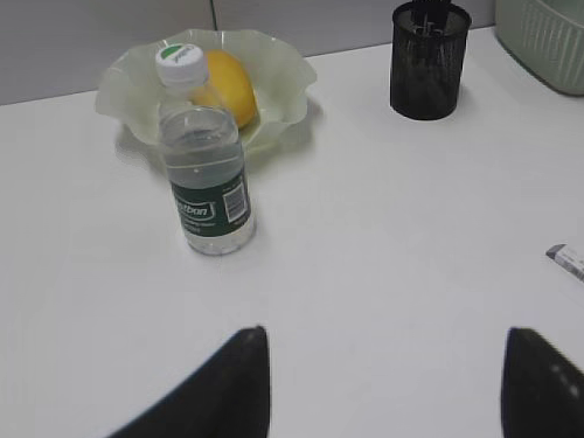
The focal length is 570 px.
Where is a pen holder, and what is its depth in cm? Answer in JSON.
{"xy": [426, 57], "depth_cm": 58.6}
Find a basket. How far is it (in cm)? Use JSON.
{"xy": [575, 25], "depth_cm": 61.8}
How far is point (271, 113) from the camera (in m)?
0.62
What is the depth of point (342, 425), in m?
0.38
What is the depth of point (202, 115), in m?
0.40
